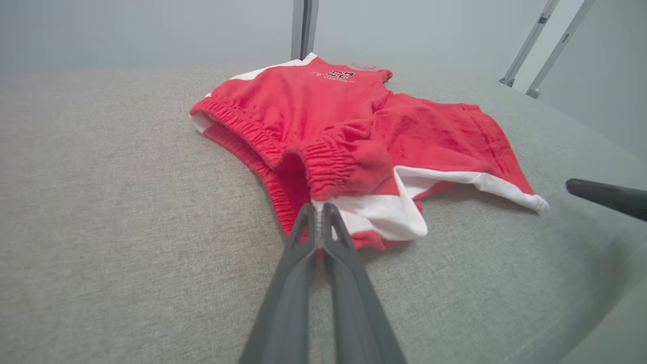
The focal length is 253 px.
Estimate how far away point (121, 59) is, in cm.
53.2
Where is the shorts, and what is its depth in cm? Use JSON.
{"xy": [348, 132], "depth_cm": 13.3}
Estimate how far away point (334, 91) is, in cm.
27.7
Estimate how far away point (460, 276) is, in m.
0.16
